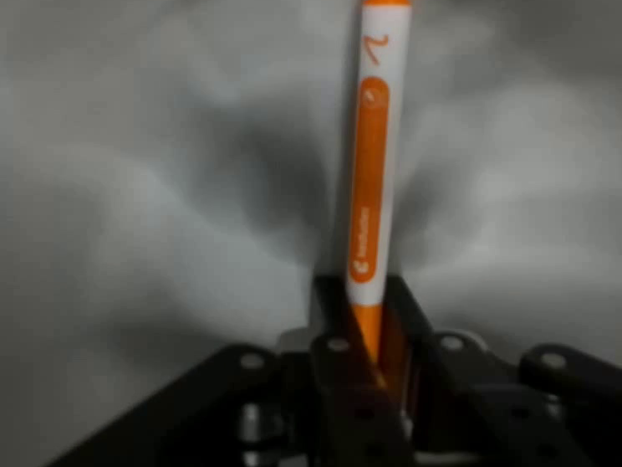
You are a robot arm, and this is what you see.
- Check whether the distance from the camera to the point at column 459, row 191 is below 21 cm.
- yes
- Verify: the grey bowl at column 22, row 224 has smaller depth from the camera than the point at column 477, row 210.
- yes
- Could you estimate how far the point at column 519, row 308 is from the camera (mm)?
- about 170 mm
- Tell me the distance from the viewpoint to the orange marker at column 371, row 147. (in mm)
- about 146 mm
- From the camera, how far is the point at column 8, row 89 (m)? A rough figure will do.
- about 0.11 m
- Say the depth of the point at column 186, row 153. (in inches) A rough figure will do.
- about 6 in
